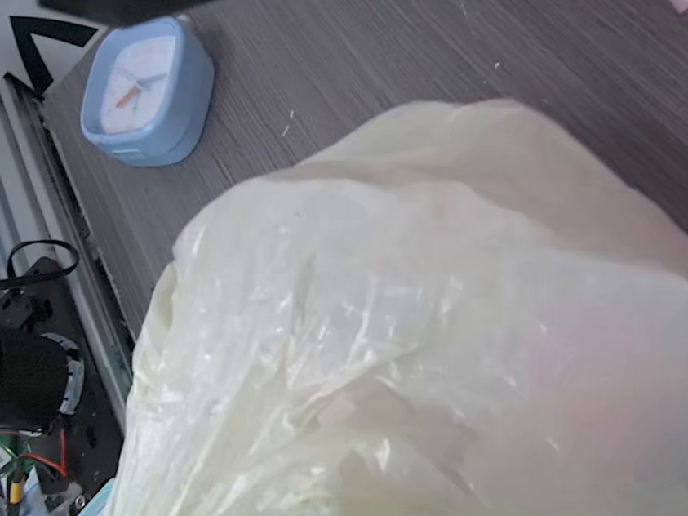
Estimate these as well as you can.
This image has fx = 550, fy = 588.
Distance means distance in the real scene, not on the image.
### Please compute the straight-line distance between the spot at pixel column 24, row 256 and the spot at pixel column 11, row 344.
15.6 cm.

### Please compute the straight-line distance between the spot at pixel column 62, row 42 and the spot at pixel column 110, row 429.
38.6 cm.

### Please compute the straight-line distance between the spot at pixel column 71, row 38 and the spot at pixel column 69, row 506.
42.2 cm.

### Which is the more faraway one, the spot at pixel column 71, row 38 or the spot at pixel column 69, row 506?
The spot at pixel column 71, row 38.

### how far away is the spot at pixel column 11, row 344 from the camera in this shot
34.9 cm.

### How far is the spot at pixel column 24, row 256 from me, looking through this camera?
48.2 cm.

